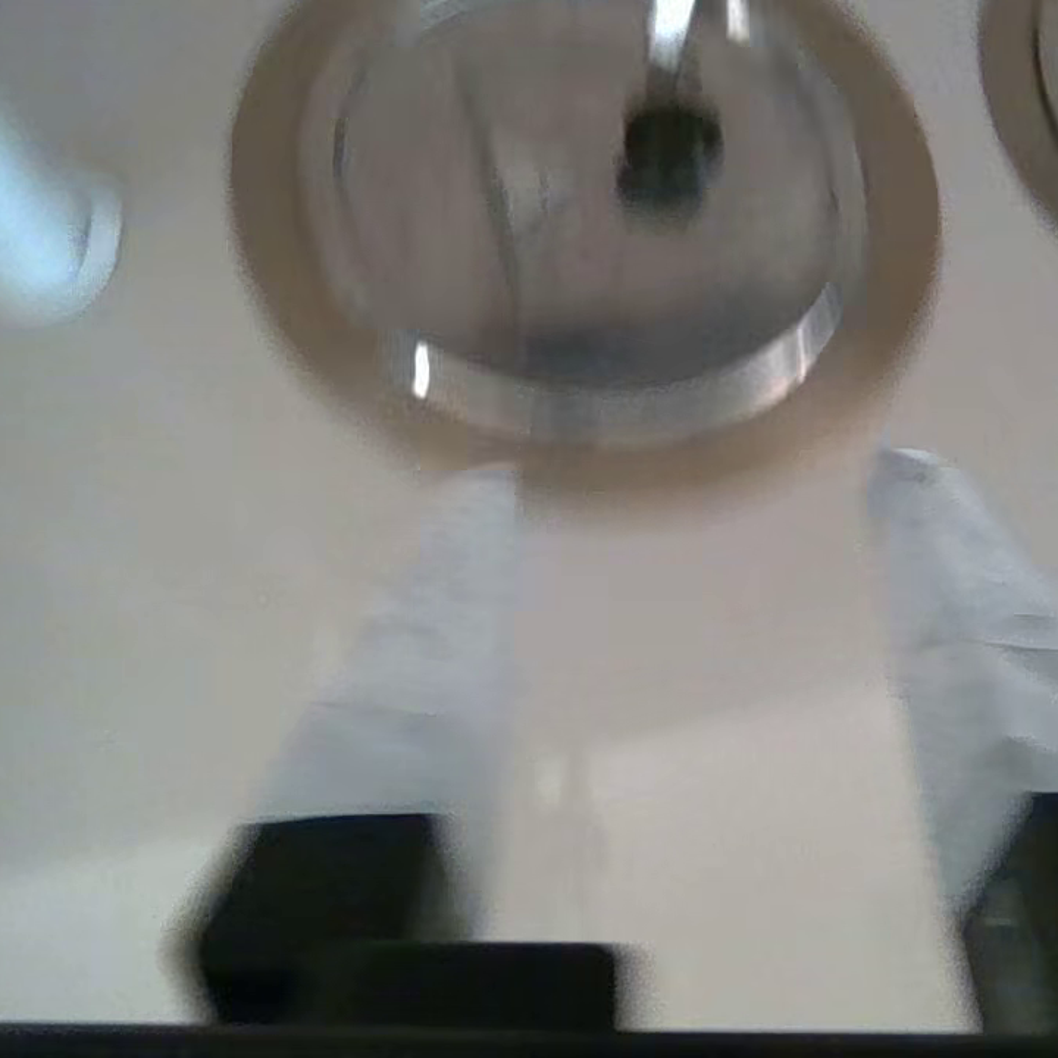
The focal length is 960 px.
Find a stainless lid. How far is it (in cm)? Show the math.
Pixel: (585, 210)
Edges: (313, 221), (861, 221)
Apparent span = 861 - 313 = 548 px
Physical span ≈ 24.1 cm
Depth = focal length * physical span / apparent span = 960 * 24.1 / 548 = 42.2 cm
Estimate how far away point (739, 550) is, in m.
0.388
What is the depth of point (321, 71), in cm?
41.5
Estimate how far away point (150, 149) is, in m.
0.402
